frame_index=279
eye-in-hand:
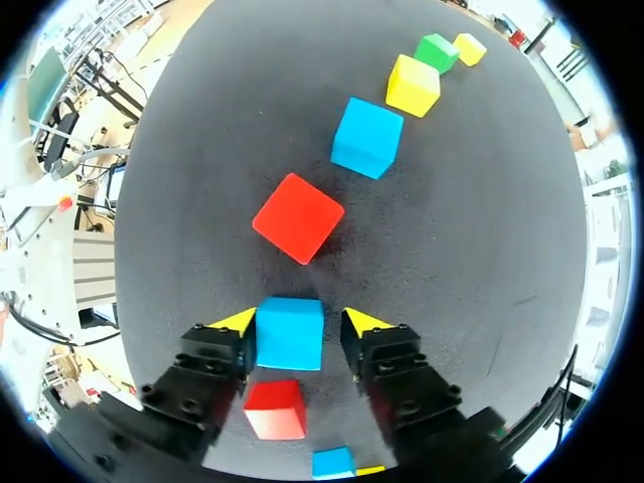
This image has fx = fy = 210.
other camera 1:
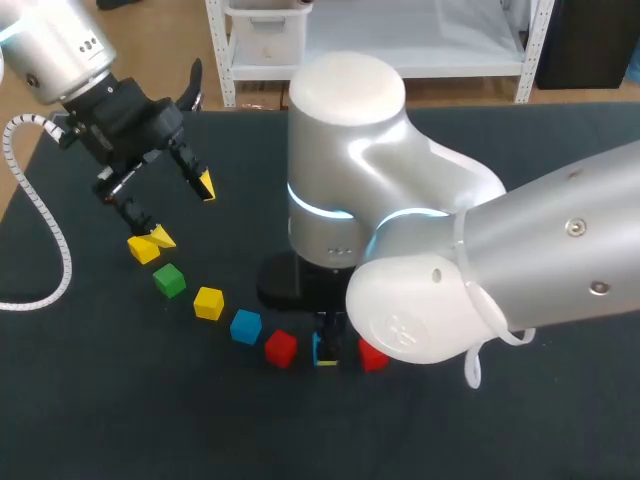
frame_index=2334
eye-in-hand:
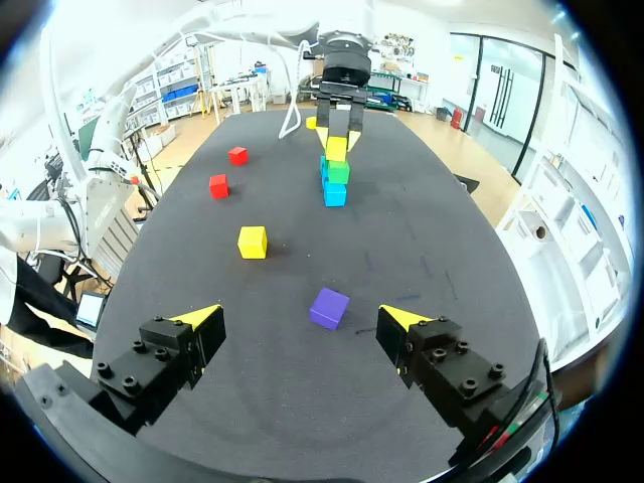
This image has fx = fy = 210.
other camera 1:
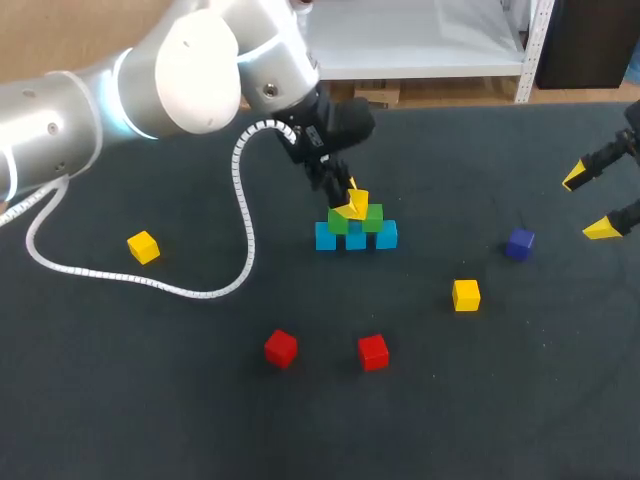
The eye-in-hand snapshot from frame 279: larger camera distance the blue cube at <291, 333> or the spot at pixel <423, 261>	the spot at pixel <423, 261>
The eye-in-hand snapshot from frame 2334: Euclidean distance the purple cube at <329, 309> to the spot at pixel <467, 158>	311.4 centimetres
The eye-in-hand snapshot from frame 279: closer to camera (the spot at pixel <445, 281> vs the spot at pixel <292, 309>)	the spot at pixel <292, 309>
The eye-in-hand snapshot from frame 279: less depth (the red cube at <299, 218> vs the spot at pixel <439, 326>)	the red cube at <299, 218>
